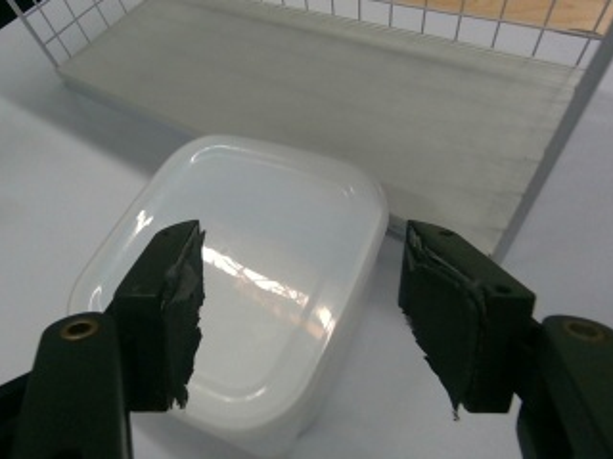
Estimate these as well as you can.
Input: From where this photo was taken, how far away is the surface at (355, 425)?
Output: 191 mm
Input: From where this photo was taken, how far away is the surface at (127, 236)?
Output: 183 mm
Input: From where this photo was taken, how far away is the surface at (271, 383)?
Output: 144 mm
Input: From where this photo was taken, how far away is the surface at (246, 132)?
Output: 283 mm
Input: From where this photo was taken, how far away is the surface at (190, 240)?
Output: 89 mm
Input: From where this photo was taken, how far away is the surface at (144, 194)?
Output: 194 mm
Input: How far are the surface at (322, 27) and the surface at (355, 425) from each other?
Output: 291 mm
